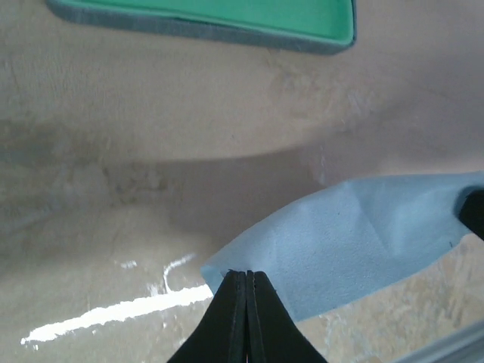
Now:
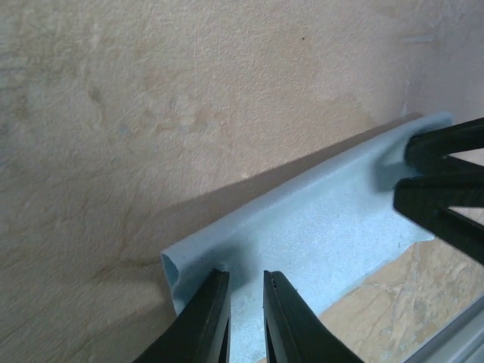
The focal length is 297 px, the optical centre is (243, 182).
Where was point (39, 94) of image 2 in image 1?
[79, 171]
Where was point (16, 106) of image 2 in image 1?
[68, 176]
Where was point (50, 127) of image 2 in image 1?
[82, 186]
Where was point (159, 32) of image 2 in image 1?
[141, 139]
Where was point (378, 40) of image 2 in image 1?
[294, 133]
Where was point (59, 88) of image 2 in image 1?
[88, 168]
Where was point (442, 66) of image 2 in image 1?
[356, 146]
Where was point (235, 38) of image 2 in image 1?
[186, 139]
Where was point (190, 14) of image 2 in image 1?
[160, 129]
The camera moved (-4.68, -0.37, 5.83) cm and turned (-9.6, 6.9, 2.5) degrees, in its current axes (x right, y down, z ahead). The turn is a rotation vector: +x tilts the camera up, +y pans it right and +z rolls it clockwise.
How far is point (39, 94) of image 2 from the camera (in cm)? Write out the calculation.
In image 1: (79, 171)
Lens distortion: small
Without the rotation = (79, 171) rotated by (9.6, -6.9, -2.5) degrees = (23, 126)
Parallax in y = 126 - 94 = 32 px
Pixels from centre = 126 - 182 = -56 px
Depth = (focal length × move down - pixels from centre × move ahead) / parallax = (297 × (-0.37) - (-56) × 5.83) / 32 = (-109.89 - (-326.48)) / 32 = 216.59 / 32 = 6.8 cm
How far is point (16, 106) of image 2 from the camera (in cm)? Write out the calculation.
In image 1: (68, 176)
Lens distortion: small
Without the rotation = (68, 176) rotated by (9.6, -6.9, -2.5) degrees = (11, 132)
Parallax in y = 132 - 106 = 26 px
Pixels from centre = 132 - 182 = -50 px
Depth = (focal length × move down - pixels from centre × move ahead) / parallax = (297 × (-0.37) - (-50) × 5.83) / 26 = (-109.89 - (-291.5)) / 26 = 181.61 / 26 = 7.0 cm
